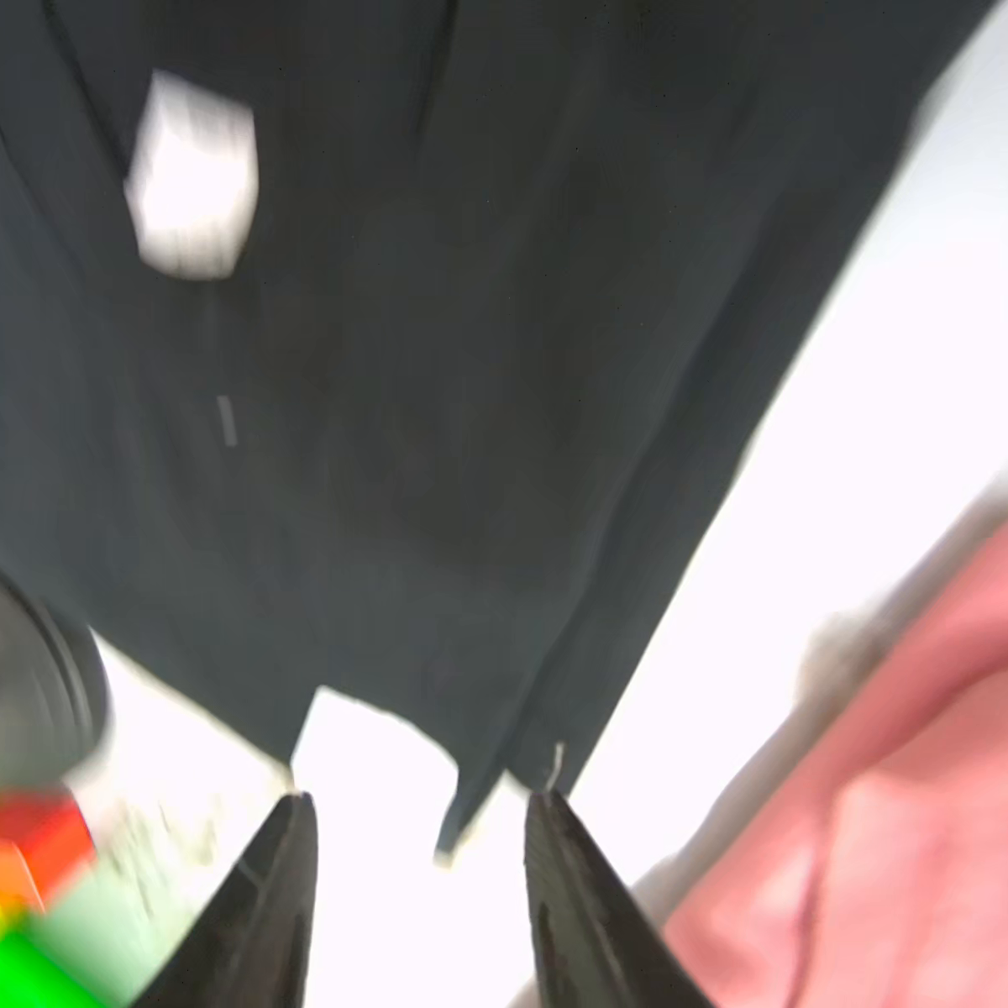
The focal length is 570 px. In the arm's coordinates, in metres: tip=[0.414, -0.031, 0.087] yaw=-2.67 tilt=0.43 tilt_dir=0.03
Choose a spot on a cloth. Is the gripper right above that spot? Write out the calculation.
Cloth: at (992, 848)
Spot straight below the gripper: (511, 651)
Offset right in the image ~ 0.099 m
Offset up in the image ~ -0.018 m
Image right, in the arm's axes = (cos(yaw), sin(yaw)) = (cos(-2.67), sin(-2.67)) = (-0.891, -0.454)
Image up, in the arm's axes = (-sin(yaw), cos(yaw)) = (0.454, -0.891)
Move = offset right * image right + offset up * image up = 0.099 * (-0.891, -0.454) + (-0.018) * (0.454, -0.891) = (-0.096, -0.029) m
New position = tip + move = (0.414, -0.031) + (-0.096, -0.029) = (0.318, -0.060) m
Distance to move = sqrt((-0.096)**2 + (-0.029)**2) = 0.100 m
Lined up (within 0.02 m)? 0.100 >= 0.02, so no
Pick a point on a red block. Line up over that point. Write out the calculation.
Red block: at (23, 848)
Spot straight below the gripper: (511, 651)
Offset right in the image ~ -0.207 m
Offset up in the image ~ -0.131 m
Image right, in the arm's axes = (cos(yaw), sin(yaw)) = (cos(-2.67), sin(-2.67)) = (-0.891, -0.454)
Image up, in the arm's axes = (-sin(yaw), cos(yaw)) = (0.454, -0.891)
Move = offset right * image right + offset up * image up = -0.207 * (-0.891, -0.454) + (-0.131) * (0.454, -0.891) = (0.125, 0.211) m
New position = tip + move = (0.414, -0.031) + (0.125, 0.211) = (0.539, 0.180) m
Distance to move = sqrt(0.125**2 + 0.211**2) = 0.245 m
Lined up before the move (within 0.02 m)? 0.245 >= 0.02, so no
